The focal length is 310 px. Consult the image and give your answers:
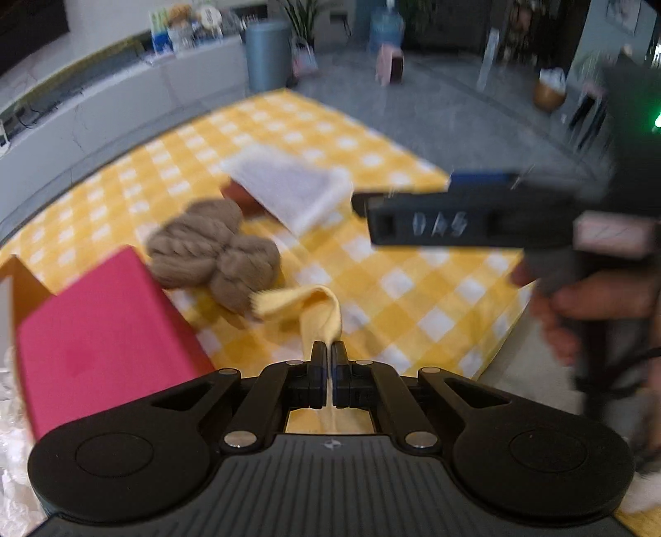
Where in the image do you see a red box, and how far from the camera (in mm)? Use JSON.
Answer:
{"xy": [103, 343], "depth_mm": 126}

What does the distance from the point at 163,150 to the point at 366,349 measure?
41.8 cm

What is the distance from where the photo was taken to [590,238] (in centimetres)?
8.2

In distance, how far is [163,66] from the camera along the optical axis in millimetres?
1045

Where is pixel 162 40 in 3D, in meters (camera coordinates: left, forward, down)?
(0.884, 1.064, -1.220)

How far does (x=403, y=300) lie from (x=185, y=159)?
35.3 centimetres

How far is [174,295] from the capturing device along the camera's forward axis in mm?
267

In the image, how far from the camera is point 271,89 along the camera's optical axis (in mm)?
1361

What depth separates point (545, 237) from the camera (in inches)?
3.58

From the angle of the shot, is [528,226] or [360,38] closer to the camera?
[528,226]

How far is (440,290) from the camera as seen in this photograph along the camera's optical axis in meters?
0.29

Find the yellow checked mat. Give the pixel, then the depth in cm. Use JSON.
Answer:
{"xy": [393, 289], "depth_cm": 28.5}

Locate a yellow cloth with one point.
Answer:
(306, 304)

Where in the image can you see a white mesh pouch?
(289,188)

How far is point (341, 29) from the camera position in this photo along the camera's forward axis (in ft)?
5.70

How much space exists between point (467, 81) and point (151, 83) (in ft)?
6.53

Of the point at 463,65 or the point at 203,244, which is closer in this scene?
the point at 203,244

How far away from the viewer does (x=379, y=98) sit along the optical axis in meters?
1.36

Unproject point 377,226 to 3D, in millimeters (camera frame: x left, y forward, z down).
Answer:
(-17, 116, -19)

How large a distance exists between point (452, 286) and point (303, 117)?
0.36 meters

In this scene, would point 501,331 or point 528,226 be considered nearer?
point 528,226
